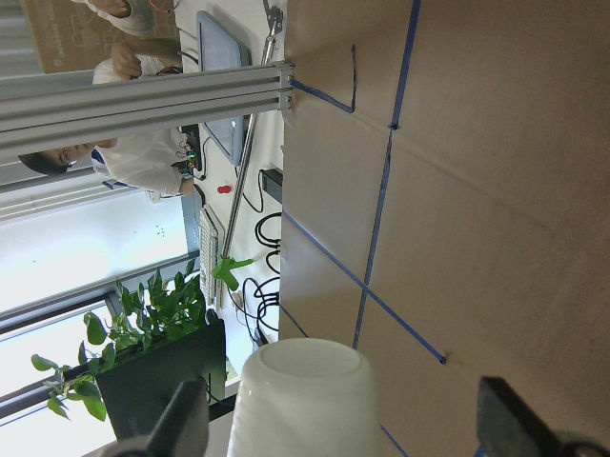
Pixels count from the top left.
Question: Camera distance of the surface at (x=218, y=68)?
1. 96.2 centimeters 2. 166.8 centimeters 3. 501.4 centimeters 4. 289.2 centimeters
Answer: 1

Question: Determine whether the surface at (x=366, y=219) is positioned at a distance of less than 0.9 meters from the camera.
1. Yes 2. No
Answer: 1

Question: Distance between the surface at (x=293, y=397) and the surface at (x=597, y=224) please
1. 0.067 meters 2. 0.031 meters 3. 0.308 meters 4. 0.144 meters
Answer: 3

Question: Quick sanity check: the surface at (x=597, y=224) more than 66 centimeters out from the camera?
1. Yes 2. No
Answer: 2

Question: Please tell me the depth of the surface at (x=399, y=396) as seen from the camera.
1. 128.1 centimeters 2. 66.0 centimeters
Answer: 2

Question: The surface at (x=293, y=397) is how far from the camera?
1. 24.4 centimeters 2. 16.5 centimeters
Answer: 2

